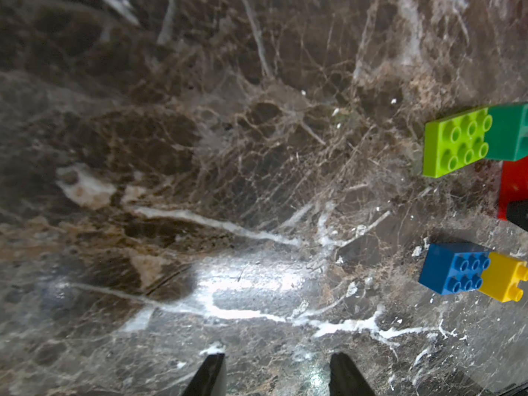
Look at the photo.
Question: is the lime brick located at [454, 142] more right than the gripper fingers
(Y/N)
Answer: Y

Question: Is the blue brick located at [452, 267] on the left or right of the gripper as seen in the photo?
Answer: right

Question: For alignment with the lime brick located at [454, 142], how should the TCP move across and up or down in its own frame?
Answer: right 11.0cm, up 6.0cm

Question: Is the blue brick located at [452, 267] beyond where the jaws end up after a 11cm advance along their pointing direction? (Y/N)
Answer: N

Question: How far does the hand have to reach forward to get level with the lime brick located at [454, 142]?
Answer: approximately 9.7cm

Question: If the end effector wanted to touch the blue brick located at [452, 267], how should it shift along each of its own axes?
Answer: right 12.7cm, down 2.0cm, forward 8.6cm

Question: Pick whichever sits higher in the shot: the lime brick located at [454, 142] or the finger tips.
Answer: the lime brick located at [454, 142]

